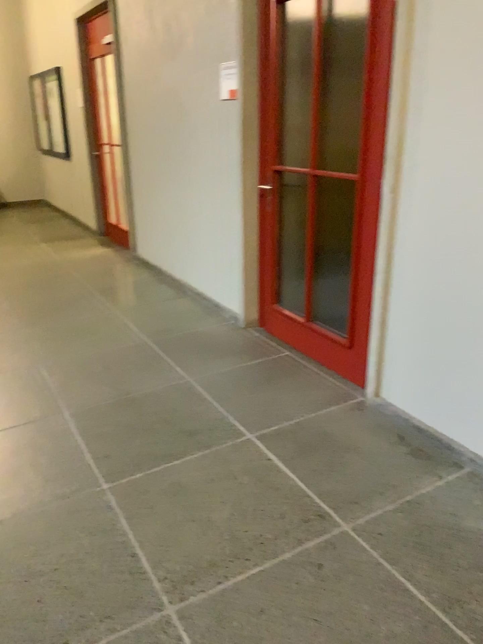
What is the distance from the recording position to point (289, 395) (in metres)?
2.86

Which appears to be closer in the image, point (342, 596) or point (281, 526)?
point (342, 596)

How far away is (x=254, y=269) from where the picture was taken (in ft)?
11.7

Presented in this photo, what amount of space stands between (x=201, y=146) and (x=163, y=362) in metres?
1.68

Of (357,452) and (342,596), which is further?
(357,452)

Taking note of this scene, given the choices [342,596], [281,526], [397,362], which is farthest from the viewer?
[397,362]

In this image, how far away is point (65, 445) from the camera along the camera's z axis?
2.44 meters

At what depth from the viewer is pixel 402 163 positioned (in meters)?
2.29

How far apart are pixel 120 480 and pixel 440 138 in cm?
188

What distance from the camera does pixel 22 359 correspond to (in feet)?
10.9

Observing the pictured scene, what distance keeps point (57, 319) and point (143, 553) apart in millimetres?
2511

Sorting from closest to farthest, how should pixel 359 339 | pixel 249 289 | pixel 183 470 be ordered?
pixel 183 470
pixel 359 339
pixel 249 289

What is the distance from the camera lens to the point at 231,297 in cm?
393

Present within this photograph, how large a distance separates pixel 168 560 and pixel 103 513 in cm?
36

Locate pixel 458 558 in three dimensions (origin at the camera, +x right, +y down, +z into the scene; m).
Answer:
(0.73, 0.81, 1.79)

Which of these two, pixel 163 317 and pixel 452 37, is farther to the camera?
pixel 163 317

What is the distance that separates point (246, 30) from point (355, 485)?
2.61 metres

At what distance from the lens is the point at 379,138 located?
8.09 feet

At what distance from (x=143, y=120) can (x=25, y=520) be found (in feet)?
12.7

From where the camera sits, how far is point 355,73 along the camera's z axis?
3.92 metres

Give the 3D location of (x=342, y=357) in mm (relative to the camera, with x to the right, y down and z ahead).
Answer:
(568, 236, 2994)

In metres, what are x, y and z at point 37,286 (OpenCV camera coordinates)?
(-1.80, -0.25, 4.76)

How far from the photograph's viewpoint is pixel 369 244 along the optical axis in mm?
2674
